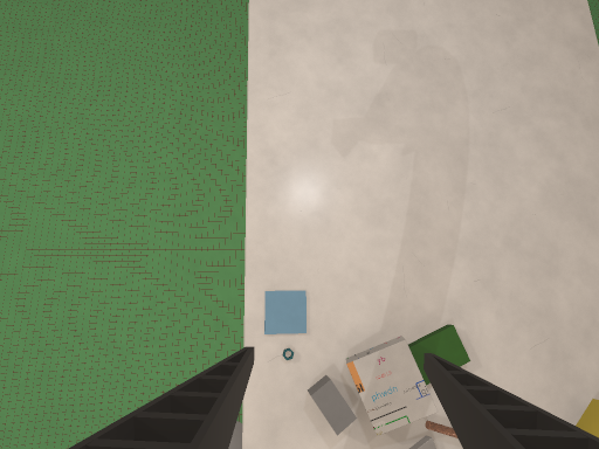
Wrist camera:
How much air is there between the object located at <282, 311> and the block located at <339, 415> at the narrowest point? 57 mm
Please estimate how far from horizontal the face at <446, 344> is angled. 0°
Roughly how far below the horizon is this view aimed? 75°
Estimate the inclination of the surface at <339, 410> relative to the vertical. 90°
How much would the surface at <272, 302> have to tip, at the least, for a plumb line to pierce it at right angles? 1°
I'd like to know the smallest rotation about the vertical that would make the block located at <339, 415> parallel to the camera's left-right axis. 55°
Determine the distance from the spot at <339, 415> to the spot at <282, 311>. 139 mm
